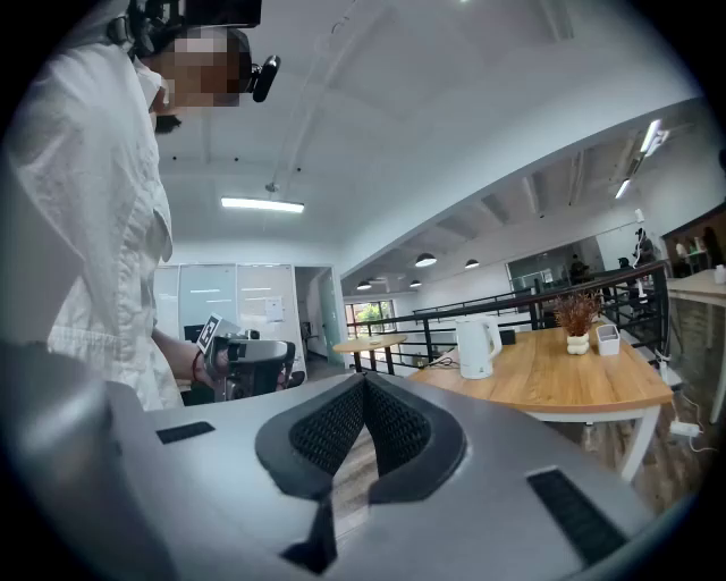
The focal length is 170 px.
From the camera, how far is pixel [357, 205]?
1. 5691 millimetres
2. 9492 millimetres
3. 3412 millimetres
3
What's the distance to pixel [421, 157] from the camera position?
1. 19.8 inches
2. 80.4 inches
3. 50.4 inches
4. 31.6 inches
2
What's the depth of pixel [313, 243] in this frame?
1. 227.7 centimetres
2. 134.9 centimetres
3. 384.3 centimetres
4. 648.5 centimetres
3
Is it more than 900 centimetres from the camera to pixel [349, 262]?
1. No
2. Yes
1
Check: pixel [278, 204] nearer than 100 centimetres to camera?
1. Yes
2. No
2
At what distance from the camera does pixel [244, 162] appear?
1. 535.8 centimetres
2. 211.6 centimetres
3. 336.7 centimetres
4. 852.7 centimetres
2
